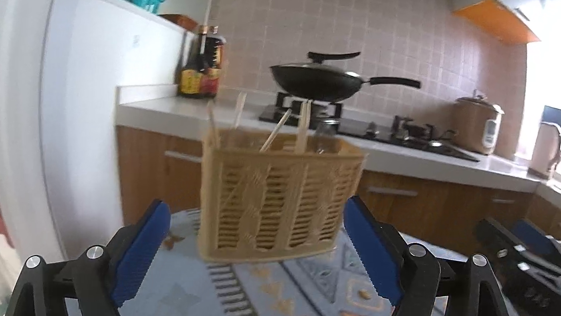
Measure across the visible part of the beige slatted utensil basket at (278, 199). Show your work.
True size: about 16.0 cm
Edge pixels: (276, 261), (284, 132)
Size in the image = sqrt((284 - 276)^2 + (261 - 132)^2) = 129 px
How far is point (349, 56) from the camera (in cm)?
74.4
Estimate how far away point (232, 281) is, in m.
0.234
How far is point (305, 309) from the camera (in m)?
0.202
